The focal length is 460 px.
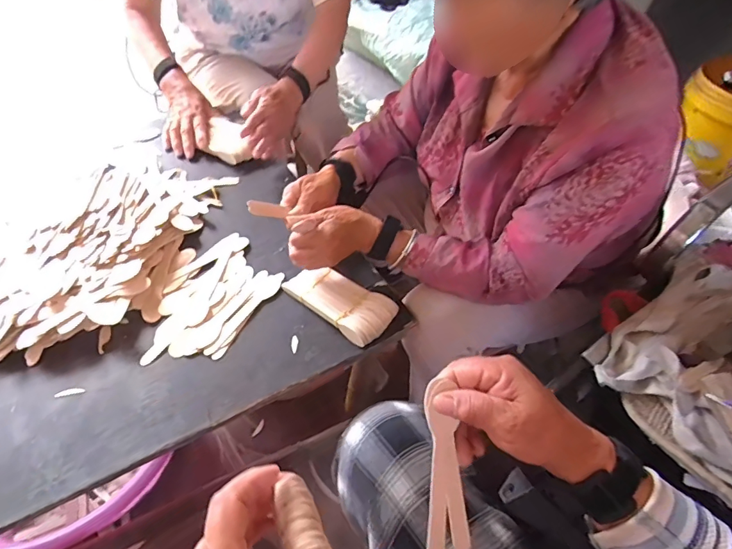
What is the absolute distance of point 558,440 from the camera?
32.8 cm

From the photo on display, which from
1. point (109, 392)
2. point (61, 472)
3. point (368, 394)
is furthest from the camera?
point (368, 394)

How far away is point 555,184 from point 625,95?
11.4cm

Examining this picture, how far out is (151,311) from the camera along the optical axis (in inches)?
24.22

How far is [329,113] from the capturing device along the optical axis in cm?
103.1

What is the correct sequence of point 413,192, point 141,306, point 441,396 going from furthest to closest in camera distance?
point 413,192
point 141,306
point 441,396

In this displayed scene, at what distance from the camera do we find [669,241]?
2.276 feet

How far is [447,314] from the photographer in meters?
0.657

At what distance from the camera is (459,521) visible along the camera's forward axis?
36.9 centimetres

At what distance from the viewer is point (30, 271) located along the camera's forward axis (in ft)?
2.069

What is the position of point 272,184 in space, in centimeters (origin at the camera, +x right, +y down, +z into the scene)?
(-17.2, -16.3, 83.8)

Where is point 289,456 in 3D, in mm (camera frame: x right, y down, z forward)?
(-138, 328, 794)

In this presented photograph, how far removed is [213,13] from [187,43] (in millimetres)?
195

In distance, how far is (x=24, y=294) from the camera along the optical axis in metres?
0.582

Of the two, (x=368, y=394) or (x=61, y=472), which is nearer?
(x=61, y=472)

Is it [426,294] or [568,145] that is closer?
[568,145]

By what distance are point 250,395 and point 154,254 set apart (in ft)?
0.878

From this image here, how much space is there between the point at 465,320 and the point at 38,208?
2.337 ft

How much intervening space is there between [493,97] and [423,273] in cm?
27.0

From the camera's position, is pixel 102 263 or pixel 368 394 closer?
pixel 102 263

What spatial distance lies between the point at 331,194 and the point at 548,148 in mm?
318

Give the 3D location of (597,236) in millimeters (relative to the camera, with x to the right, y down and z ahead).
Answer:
(297, -47, 610)

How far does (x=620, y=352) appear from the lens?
2.077 feet
